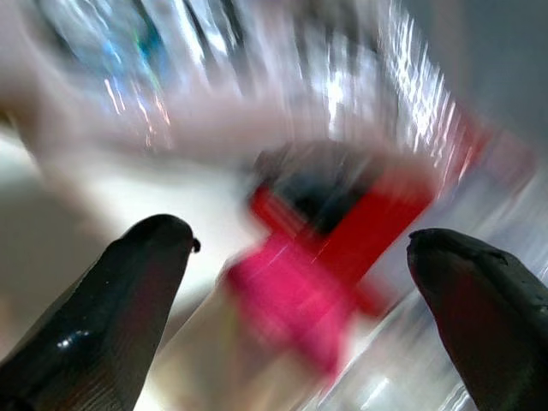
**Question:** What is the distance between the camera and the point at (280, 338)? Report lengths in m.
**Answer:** around 0.140 m

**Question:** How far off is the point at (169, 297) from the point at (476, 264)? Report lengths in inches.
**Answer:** around 2.8 in

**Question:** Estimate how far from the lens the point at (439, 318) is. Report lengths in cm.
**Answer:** around 8.6 cm

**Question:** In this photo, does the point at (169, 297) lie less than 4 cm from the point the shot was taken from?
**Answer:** no

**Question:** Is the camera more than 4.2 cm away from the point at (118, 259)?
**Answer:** yes

